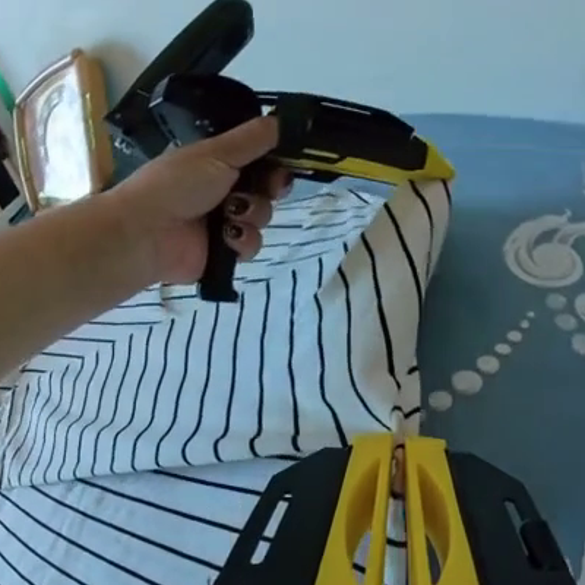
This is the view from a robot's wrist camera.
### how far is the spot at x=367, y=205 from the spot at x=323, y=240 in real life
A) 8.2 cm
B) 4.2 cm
A)

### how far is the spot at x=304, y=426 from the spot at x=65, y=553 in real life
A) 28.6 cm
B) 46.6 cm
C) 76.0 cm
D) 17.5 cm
A)

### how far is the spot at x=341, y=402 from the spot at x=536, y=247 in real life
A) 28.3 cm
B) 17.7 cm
A)

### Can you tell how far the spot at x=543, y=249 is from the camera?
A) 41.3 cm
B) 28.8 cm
A)

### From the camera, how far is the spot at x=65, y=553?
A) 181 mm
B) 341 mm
B)

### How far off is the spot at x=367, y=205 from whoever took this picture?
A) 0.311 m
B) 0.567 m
B)

